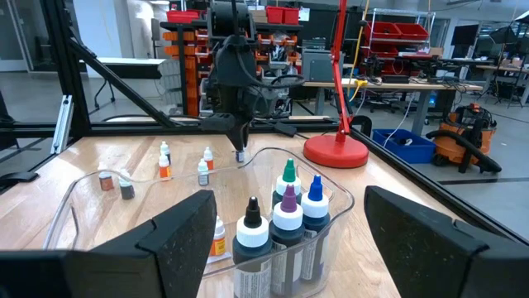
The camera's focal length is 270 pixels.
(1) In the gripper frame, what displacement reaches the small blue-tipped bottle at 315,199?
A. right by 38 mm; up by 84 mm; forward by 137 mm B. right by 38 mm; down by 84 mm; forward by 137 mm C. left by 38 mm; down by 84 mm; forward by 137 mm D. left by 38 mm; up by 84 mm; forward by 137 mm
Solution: B.
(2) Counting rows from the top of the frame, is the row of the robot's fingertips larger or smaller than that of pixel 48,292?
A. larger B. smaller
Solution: B.
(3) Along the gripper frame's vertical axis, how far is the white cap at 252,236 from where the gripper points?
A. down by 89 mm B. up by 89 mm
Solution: A.
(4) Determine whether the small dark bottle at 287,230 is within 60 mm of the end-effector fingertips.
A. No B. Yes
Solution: A.
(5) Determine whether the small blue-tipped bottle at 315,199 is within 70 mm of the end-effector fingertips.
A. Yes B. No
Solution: B.
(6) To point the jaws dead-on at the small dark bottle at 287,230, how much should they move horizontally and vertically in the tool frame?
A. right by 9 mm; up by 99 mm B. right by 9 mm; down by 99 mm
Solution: B.
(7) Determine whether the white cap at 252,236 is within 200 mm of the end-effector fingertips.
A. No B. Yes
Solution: B.
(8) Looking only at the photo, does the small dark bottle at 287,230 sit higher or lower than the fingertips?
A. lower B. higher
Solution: A.
